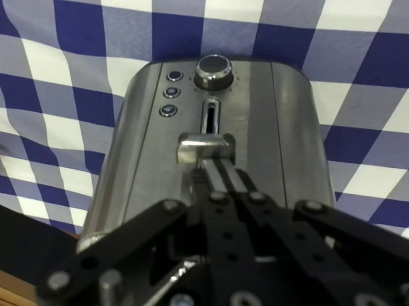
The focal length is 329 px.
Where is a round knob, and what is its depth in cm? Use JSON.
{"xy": [213, 72], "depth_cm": 21.2}
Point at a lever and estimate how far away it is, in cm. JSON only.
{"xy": [204, 147], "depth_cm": 16.7}
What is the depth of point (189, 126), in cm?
19.8
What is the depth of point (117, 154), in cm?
19.8
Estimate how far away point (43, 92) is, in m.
0.33
